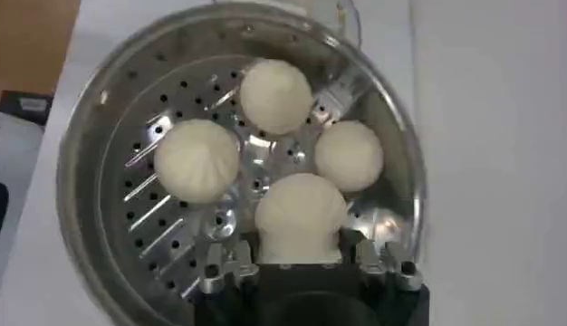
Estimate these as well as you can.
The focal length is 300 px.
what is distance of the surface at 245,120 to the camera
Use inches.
12.3 inches
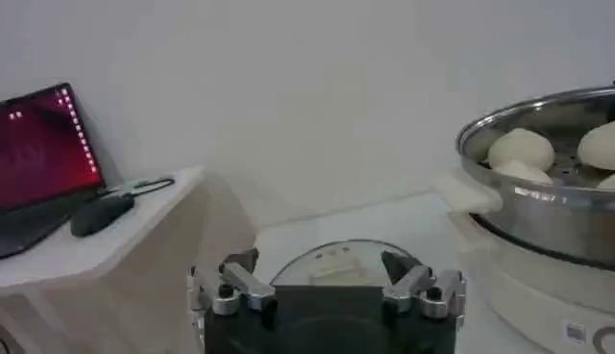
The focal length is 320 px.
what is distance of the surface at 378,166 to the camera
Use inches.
28.9 inches
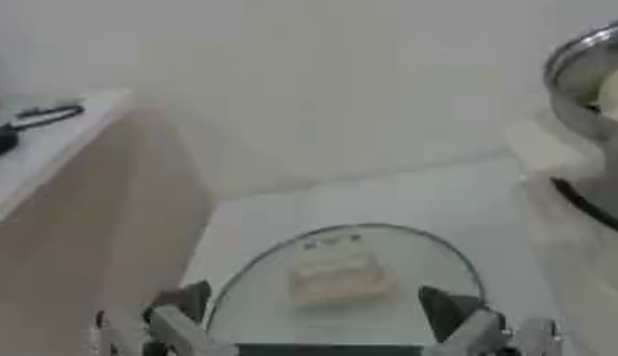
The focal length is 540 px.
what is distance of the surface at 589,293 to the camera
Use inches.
16.4 inches
